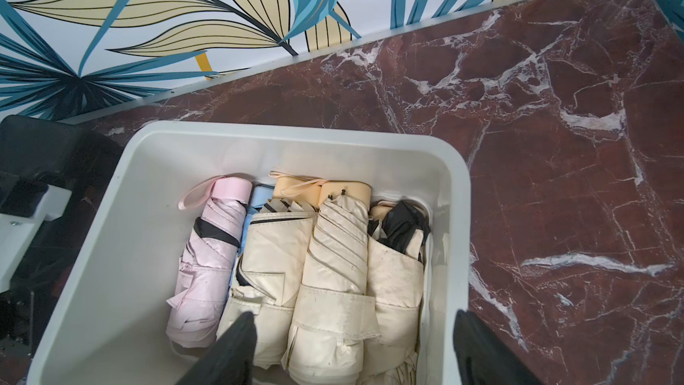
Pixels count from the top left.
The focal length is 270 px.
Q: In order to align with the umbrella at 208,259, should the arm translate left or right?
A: Left
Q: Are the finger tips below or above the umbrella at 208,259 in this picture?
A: Below
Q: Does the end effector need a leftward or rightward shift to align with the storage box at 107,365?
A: Left
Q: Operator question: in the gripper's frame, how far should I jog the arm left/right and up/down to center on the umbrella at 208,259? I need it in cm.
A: Left 14.9 cm; down 10.3 cm
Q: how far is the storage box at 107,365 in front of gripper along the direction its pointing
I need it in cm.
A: Approximately 6.7 cm
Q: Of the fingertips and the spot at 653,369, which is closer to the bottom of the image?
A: The spot at 653,369
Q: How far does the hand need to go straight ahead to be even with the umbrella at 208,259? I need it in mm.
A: Approximately 138 mm
